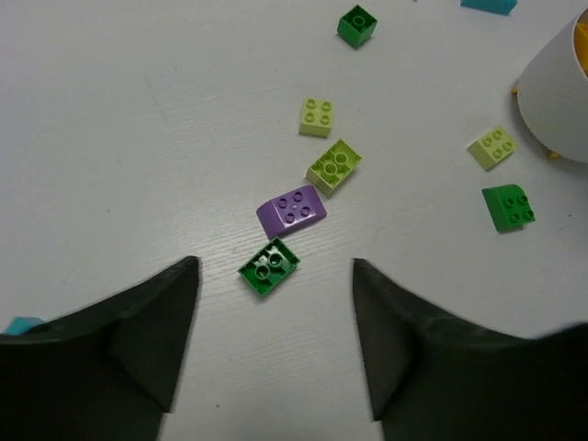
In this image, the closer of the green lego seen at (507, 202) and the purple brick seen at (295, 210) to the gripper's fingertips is the purple brick.
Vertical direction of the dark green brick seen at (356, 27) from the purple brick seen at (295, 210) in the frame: up
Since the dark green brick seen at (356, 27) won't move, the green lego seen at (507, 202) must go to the left in the image to meet it.
